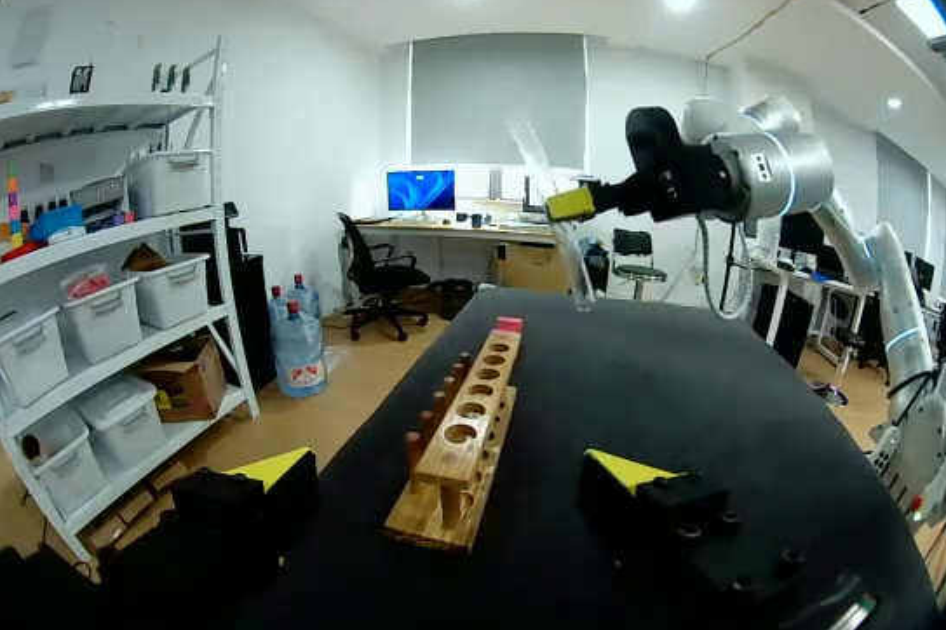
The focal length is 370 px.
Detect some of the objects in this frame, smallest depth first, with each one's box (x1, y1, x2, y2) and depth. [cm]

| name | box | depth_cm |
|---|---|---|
| wooden test tube rack | [385, 329, 521, 550] | 23.3 |
| white plastic storage bin | [125, 150, 213, 219] | 92.6 |
| white plastic storage bin | [136, 254, 209, 329] | 108.8 |
| cardboard box | [138, 336, 226, 423] | 117.1 |
| large blue water bottle | [272, 299, 326, 397] | 168.7 |
| cardboard box | [497, 244, 570, 292] | 199.5 |
| black office chair | [613, 230, 667, 299] | 211.2 |
| large blue water bottle | [287, 273, 321, 318] | 221.5 |
| black office chair | [338, 212, 430, 341] | 230.3 |
| computer monitor | [387, 169, 456, 212] | 295.1 |

